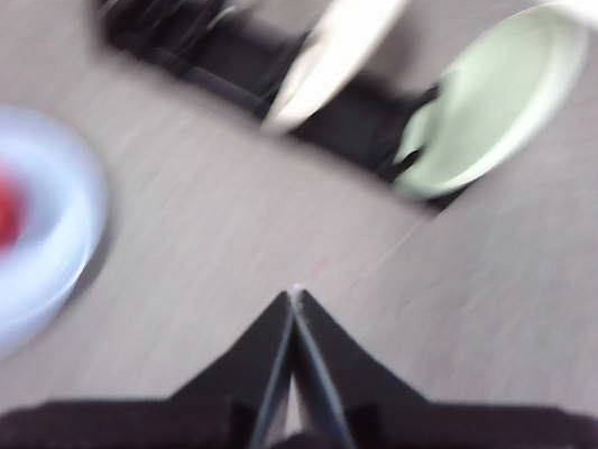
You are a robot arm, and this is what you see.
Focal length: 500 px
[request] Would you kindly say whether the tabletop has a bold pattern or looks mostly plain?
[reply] The tabletop looks mostly plain, without a bold pattern.
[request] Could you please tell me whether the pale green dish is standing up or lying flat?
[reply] The pale green dish is standing up on its edge, tilted.
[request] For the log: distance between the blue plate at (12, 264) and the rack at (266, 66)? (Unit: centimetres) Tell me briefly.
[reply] roughly 32.5 centimeters
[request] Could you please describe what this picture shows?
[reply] A blurry view from above a greyish tabletop shows a black rack holding a cream dish and a pale green one, a light blue plate with something red on it at the left, and dark gripper fingers at the bottom.
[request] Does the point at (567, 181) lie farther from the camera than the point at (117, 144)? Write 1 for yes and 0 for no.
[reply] 1
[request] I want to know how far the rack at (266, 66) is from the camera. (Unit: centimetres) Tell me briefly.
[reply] It's 56.6 centimeters away.
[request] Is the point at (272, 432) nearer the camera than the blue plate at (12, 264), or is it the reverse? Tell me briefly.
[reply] Closer: the point at (272, 432)
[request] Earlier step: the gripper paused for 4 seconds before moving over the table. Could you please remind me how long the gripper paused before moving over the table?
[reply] 4 seconds
